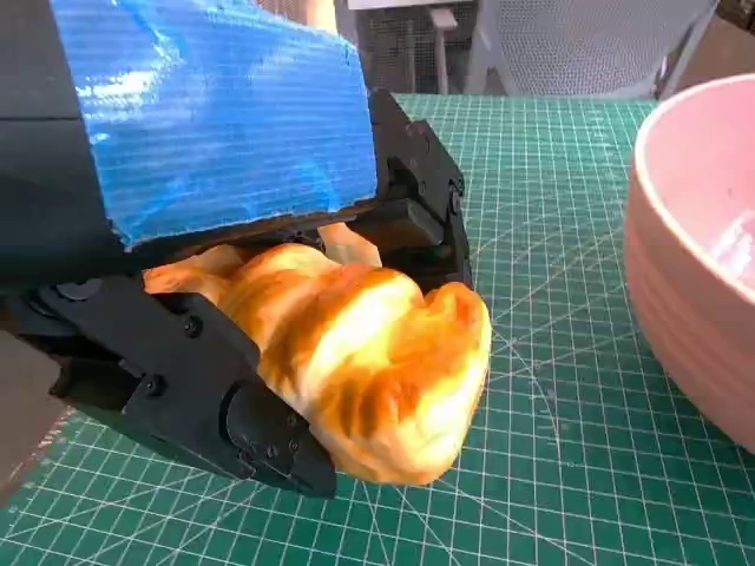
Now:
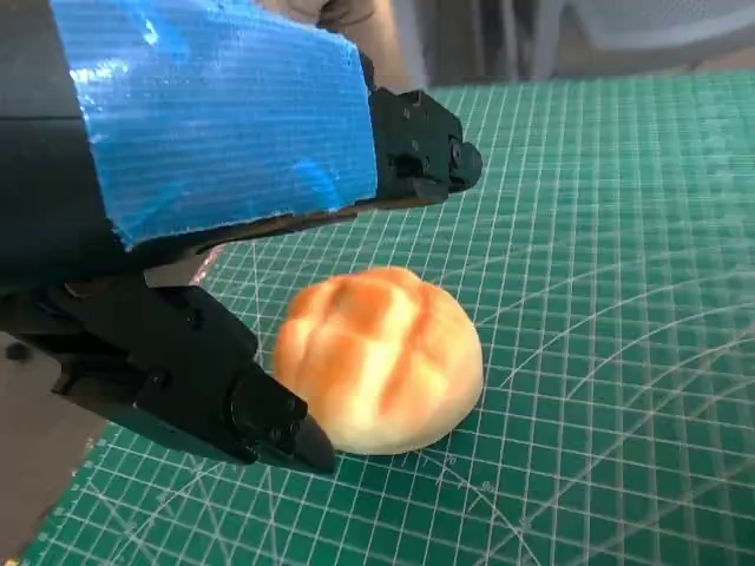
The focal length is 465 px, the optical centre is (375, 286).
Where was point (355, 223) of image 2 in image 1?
hidden
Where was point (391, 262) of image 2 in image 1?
hidden
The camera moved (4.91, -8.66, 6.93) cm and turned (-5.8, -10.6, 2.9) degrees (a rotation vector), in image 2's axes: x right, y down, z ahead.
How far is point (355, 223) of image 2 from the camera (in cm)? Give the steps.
In image 1: hidden, so can't triangulate
Depth by eye ≈ 26.4 cm
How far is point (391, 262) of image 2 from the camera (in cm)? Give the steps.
In image 1: hidden, so can't triangulate
Depth by eye ≈ 23.9 cm
